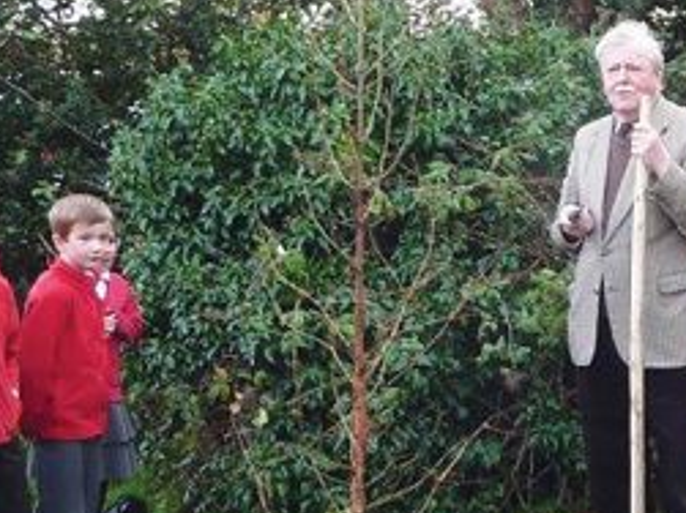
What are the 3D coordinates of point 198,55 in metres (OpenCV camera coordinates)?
(-0.83, -1.19, 8.48)

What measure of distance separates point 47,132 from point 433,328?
3614 mm

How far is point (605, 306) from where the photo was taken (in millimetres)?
4352

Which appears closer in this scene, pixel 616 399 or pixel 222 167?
pixel 616 399

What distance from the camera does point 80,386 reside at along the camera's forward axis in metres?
5.06

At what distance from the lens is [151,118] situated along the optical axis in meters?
6.24

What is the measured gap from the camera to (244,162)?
6.09 m

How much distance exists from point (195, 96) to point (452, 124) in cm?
112

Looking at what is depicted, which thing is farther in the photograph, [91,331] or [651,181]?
[91,331]

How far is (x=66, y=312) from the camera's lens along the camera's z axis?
5.02 metres

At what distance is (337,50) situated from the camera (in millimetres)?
5933

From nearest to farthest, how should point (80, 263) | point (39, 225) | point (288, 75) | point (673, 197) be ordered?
1. point (673, 197)
2. point (80, 263)
3. point (288, 75)
4. point (39, 225)

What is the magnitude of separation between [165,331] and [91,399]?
1166mm

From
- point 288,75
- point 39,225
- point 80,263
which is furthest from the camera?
point 39,225

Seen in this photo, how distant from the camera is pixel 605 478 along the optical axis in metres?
4.55

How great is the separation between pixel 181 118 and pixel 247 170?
36 cm

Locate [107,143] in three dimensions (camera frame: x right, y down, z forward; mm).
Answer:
(-1329, -665, 8450)

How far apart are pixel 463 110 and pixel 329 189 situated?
2.17ft

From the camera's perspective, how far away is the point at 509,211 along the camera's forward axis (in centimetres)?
566

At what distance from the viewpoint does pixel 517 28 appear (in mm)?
6979

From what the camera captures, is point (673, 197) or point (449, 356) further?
point (449, 356)

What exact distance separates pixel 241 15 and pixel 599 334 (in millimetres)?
4547

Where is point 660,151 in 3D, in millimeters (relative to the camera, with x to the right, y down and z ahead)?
(932, -309, 4053)
